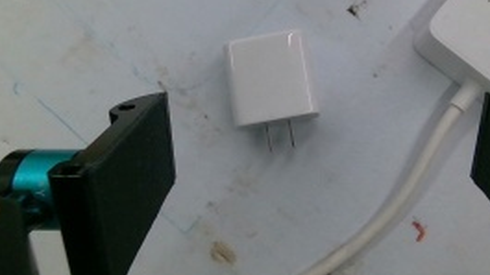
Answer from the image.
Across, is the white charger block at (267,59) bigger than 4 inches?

no

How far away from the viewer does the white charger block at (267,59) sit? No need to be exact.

9 inches

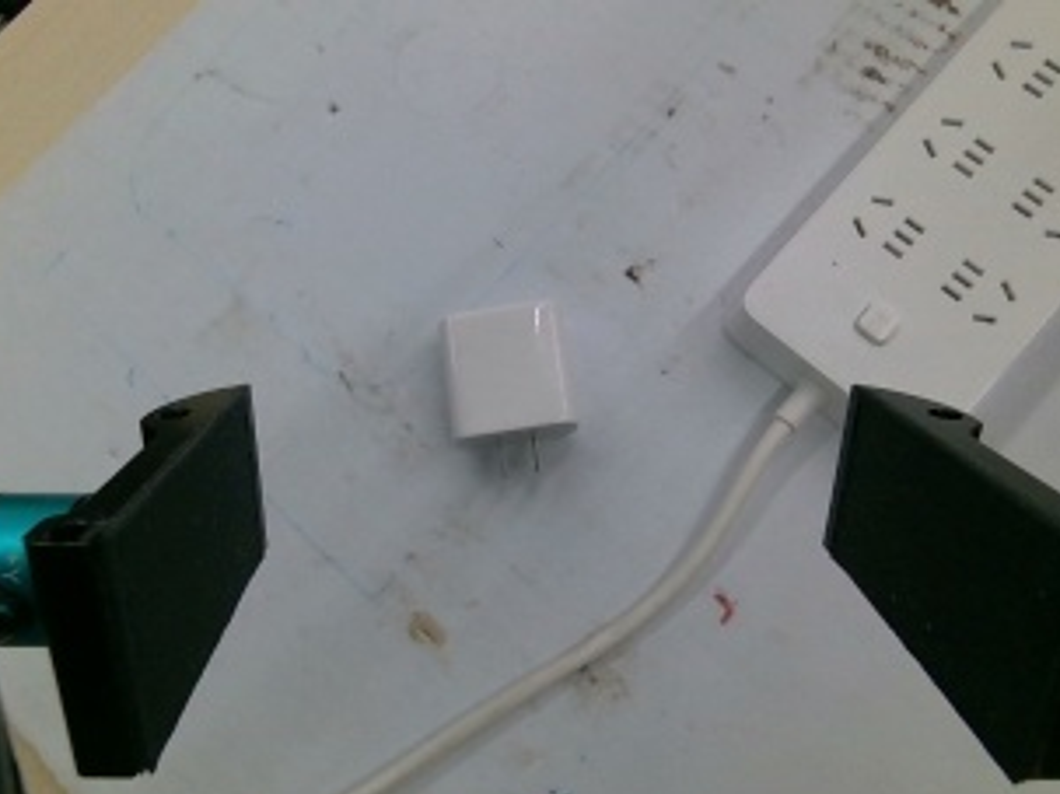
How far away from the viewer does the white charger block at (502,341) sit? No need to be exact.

11 inches

